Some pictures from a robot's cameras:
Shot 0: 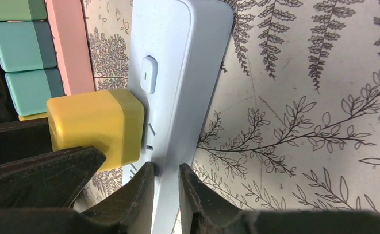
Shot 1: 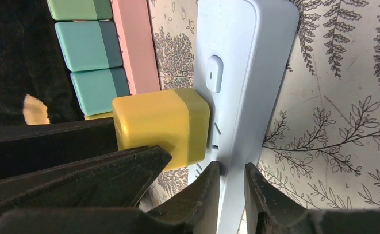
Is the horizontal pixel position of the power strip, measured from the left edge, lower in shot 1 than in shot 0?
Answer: No
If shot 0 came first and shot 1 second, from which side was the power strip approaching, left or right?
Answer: Left
